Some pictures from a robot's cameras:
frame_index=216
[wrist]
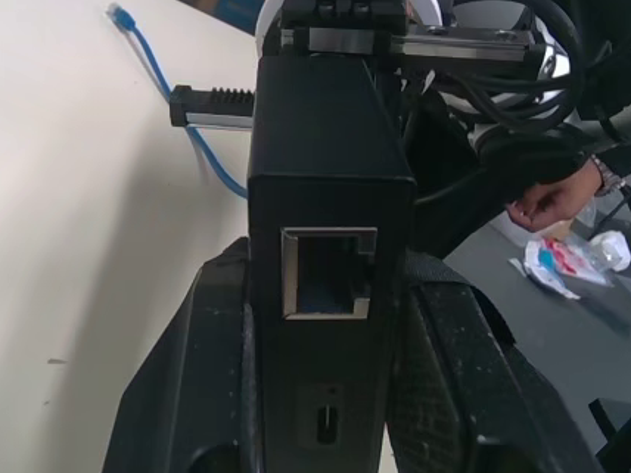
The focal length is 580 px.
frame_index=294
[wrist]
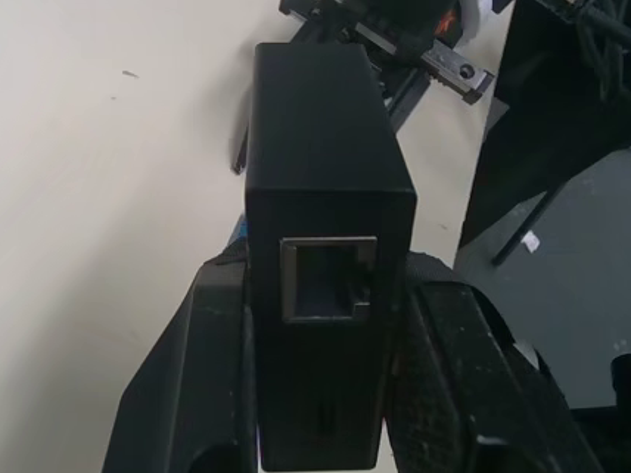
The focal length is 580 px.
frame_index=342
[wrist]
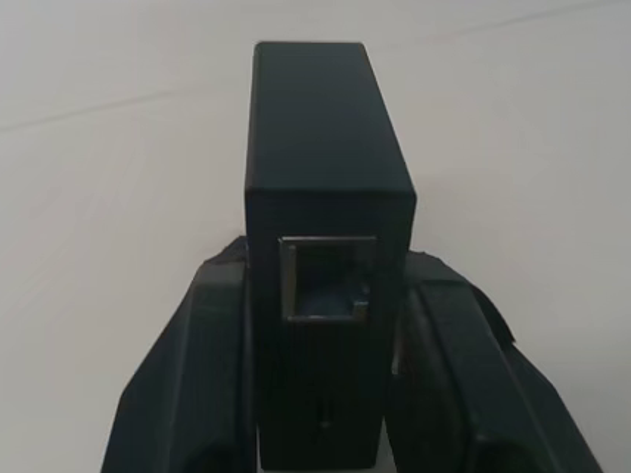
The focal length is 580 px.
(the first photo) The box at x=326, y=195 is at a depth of 7.2 cm.
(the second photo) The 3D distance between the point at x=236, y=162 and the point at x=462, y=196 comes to 11.3 cm.
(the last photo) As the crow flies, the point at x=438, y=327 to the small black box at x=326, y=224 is 1.8 cm.
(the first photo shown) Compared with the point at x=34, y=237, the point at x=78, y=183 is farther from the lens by 4.2 cm.
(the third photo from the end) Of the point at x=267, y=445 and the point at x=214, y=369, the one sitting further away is the point at x=267, y=445.
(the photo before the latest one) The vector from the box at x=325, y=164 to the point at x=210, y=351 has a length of 2.7 cm.
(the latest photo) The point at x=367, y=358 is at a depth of 8.0 cm.
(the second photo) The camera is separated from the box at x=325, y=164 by 7.4 cm.
